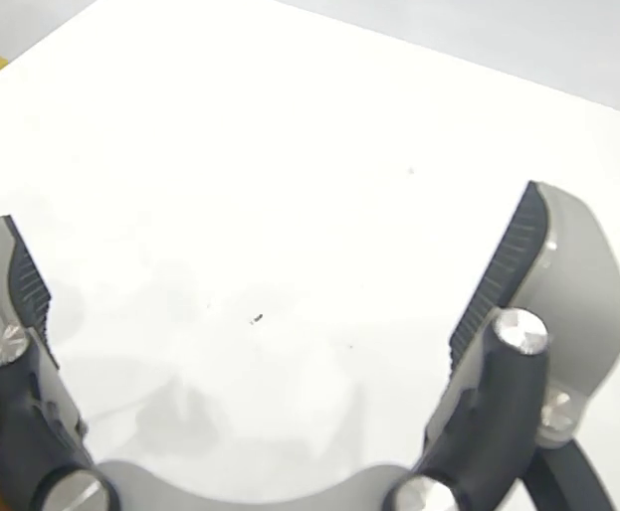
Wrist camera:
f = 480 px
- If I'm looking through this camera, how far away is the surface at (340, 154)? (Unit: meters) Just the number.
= 0.491
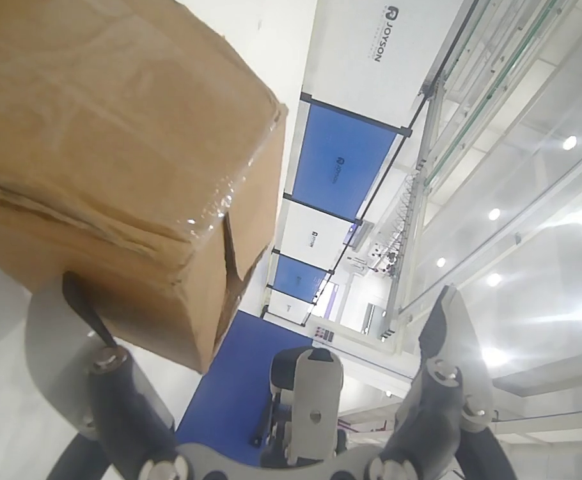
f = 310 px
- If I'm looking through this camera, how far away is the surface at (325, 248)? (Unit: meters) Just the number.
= 4.876
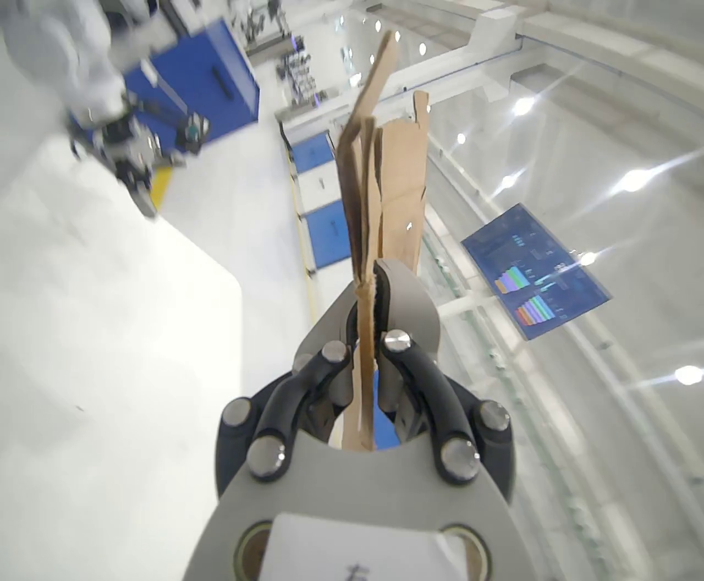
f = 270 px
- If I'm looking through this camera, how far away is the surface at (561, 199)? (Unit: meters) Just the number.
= 3.813
